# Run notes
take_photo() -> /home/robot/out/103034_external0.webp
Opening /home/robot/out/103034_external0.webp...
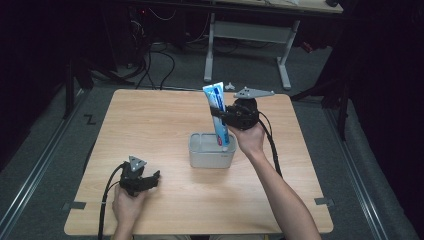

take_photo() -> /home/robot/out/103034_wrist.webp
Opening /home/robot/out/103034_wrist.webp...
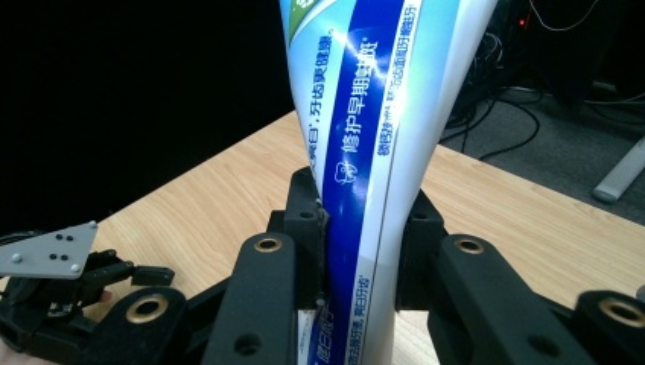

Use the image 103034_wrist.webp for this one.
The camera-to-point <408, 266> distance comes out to 0.08 m.
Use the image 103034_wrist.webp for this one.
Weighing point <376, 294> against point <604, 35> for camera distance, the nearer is point <376, 294>.
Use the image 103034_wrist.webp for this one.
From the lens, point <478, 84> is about 1.64 m away.
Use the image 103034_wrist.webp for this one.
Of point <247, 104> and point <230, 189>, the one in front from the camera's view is point <230, 189>.
